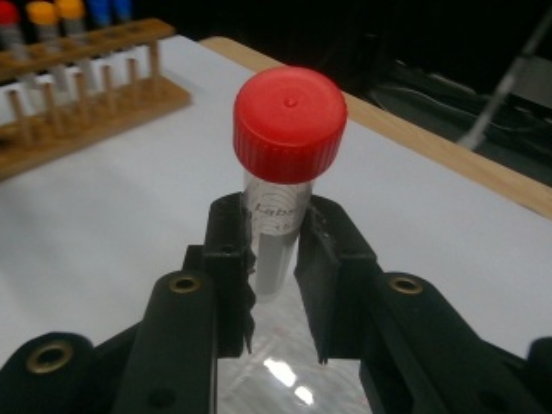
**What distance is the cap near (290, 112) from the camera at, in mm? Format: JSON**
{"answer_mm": 66}

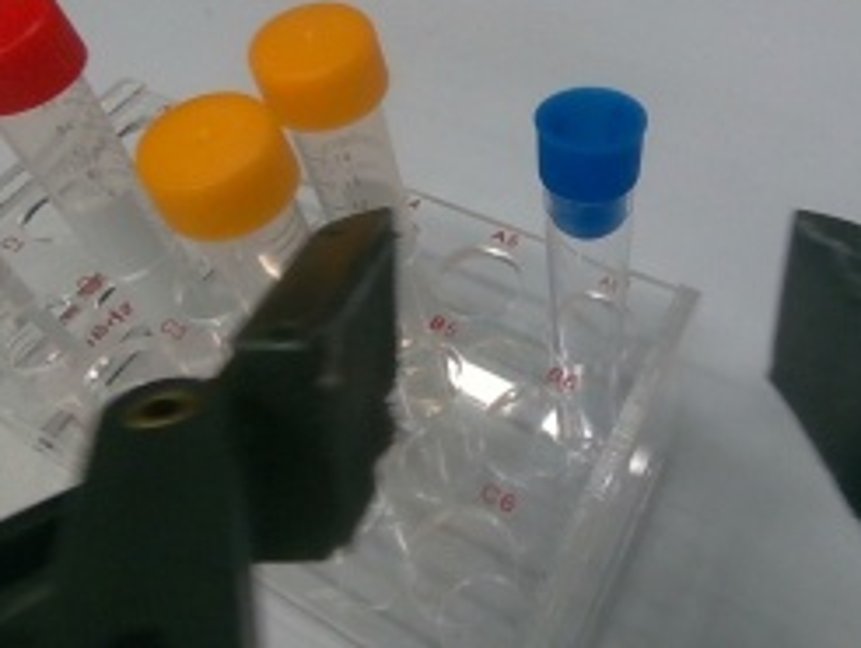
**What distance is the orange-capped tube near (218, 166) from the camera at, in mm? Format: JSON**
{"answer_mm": 104}

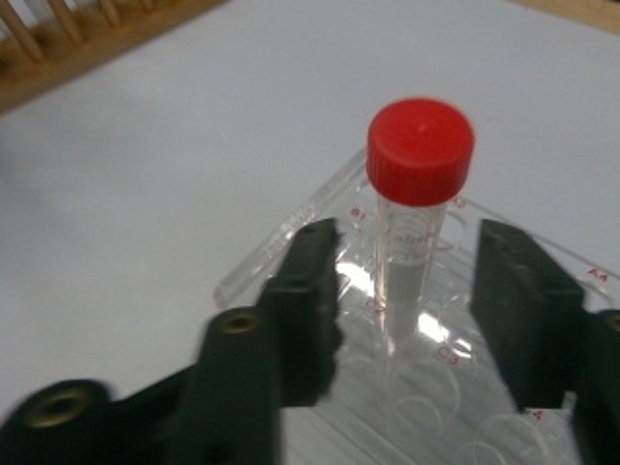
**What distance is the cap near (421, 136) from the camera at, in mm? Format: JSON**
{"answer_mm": 79}

